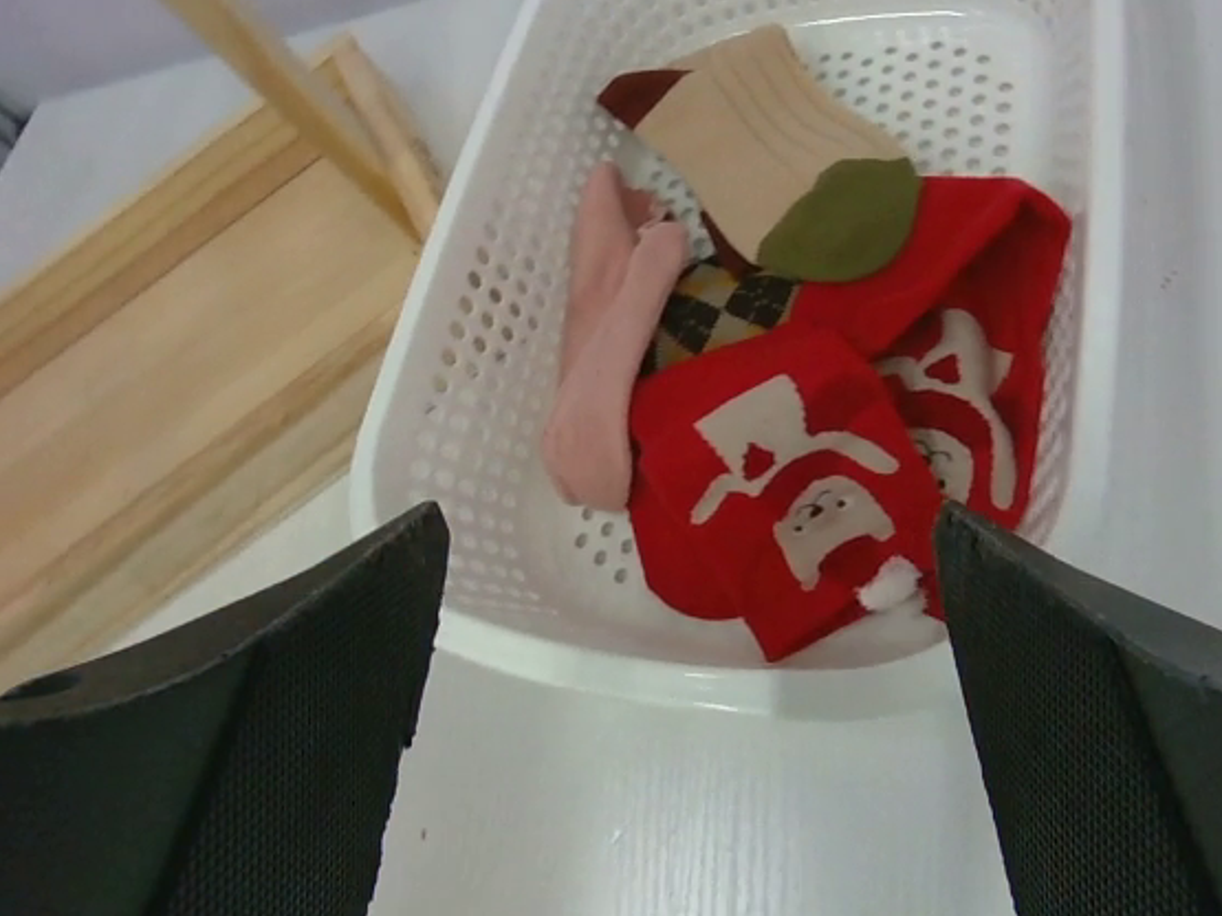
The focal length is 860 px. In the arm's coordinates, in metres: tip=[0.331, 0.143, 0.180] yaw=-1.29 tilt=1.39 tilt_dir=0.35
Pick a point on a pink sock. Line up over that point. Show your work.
Pink sock: pixel (595, 364)
Going straight down, the gripper lands at: (872, 700)
Gap right in the picture ≈ -0.084 m
Gap up in the picture ≈ 0.120 m
Picture right, in the arm's axes = (cos(yaw), sin(yaw)) = (cos(-1.29), sin(-1.29)) = (0.277, -0.961)
Picture up, in the arm's axes = (-sin(yaw), cos(yaw)) = (0.961, 0.277)
Move = gap right · picture right + gap up · picture up = -0.084 · (0.277, -0.961) + 0.120 · (0.961, 0.277) = (0.092, 0.114) m
Target = tip + move = (0.331, 0.143) + (0.092, 0.114) = (0.423, 0.257) m
Length of the move = √(0.092² + 0.114²) = 0.146 m
Lined up before moving (within 0.02 m)? 0.146 ≥ 0.02, so no
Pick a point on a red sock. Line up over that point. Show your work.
Red sock: pixel (791, 474)
Going straight down, the gripper lands at: (872, 700)
Gap right in the picture ≈ -0.010 m
Gap up in the picture ≈ 0.062 m
Picture right, in the arm's axes = (cos(yaw), sin(yaw)) = (cos(-1.29), sin(-1.29)) = (0.277, -0.961)
Picture up, in the arm's axes = (-sin(yaw), cos(yaw)) = (0.961, 0.277)
Move = gap right · picture right + gap up · picture up = -0.010 · (0.277, -0.961) + 0.062 · (0.961, 0.277) = (0.057, 0.027) m
Target = tip + move = (0.331, 0.143) + (0.057, 0.027) = (0.388, 0.170) m
Length of the move = √(0.057² + 0.027²) = 0.063 m
Lined up before moving (within 0.02 m)? 0.063 ≥ 0.02, so no
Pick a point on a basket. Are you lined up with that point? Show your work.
Basket: pixel (419, 430)
Going straight down, the gripper lands at: (872, 700)
Gap right in the picture ≈ -0.143 m
Gap up in the picture ≈ 0.092 m
Picture right, in the arm's axes = (cos(yaw), sin(yaw)) = (cos(-1.29), sin(-1.29)) = (0.277, -0.961)
Picture up, in the arm's axes = (-sin(yaw), cos(yaw)) = (0.961, 0.277)
Move = gap right · picture right + gap up · picture up = -0.143 · (0.277, -0.961) + 0.092 · (0.961, 0.277) = (0.049, 0.163) m
Target = tip + move = (0.331, 0.143) + (0.049, 0.163) = (0.380, 0.306) m
Length of the move = √(0.049² + 0.163²) = 0.170 m
Lined up (within 0.02 m)? 0.170 ≥ 0.02, so no
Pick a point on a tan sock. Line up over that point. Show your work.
Tan sock: pixel (769, 150)
Going straight down, the gripper lands at: (872, 700)
Gap right in the picture ≈ -0.013 m
Gap up in the picture ≈ 0.220 m
Picture right, in the arm's axes = (cos(yaw), sin(yaw)) = (cos(-1.29), sin(-1.29)) = (0.277, -0.961)
Picture up, in the arm's axes = (-sin(yaw), cos(yaw)) = (0.961, 0.277)
Move = gap right · picture right + gap up · picture up = -0.013 · (0.277, -0.961) + 0.220 · (0.961, 0.277) = (0.208, 0.073) m
Target = tip + move = (0.331, 0.143) + (0.208, 0.073) = (0.539, 0.216) m
Length of the move = √(0.208² + 0.073²) = 0.220 m
Lined up before moving (within 0.02 m)? 0.220 ≥ 0.02, so no
